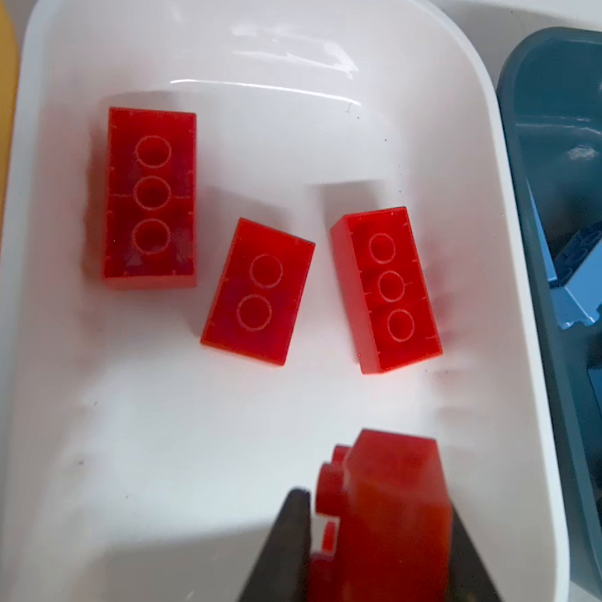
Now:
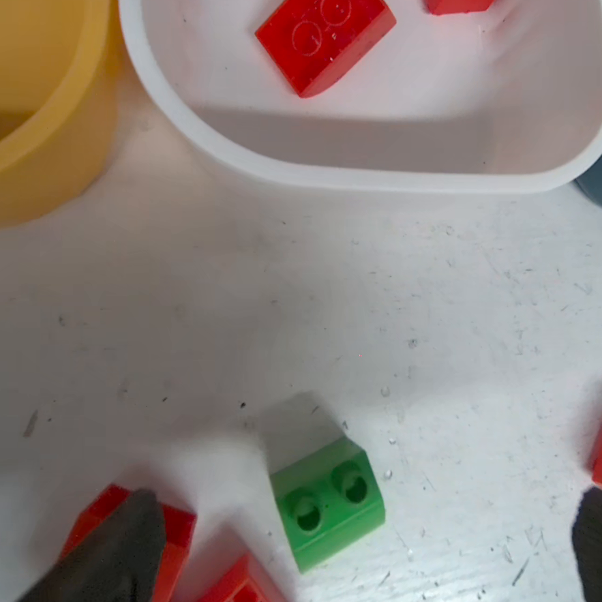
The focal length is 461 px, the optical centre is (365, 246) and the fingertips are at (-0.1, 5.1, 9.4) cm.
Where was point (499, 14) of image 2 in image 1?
[440, 364]
